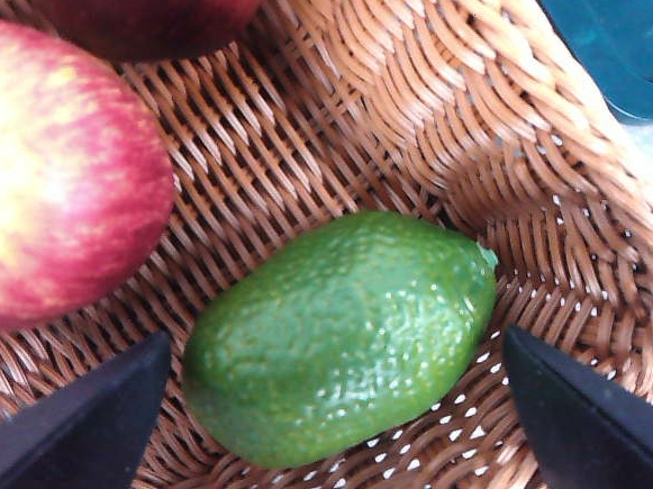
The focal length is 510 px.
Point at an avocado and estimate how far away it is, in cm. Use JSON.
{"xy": [342, 333], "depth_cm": 11.5}
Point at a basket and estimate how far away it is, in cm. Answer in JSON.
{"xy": [420, 97], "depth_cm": 13.8}
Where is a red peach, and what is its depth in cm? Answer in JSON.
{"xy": [62, 174], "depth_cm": 10.9}
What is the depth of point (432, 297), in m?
0.12
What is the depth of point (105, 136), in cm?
11.4
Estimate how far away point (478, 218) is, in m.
0.16
